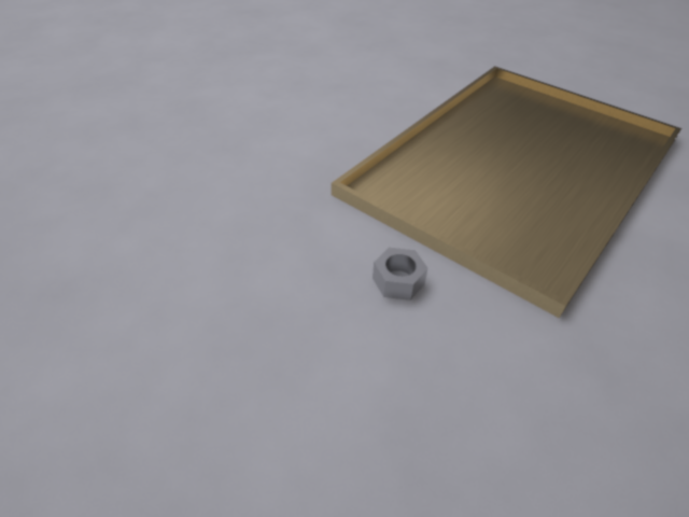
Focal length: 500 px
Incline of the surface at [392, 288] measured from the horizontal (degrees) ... 90
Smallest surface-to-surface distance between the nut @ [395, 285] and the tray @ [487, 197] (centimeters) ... 1.9
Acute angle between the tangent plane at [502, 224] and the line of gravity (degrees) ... 90
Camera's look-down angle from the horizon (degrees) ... 46
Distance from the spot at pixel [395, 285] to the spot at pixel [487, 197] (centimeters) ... 10.9
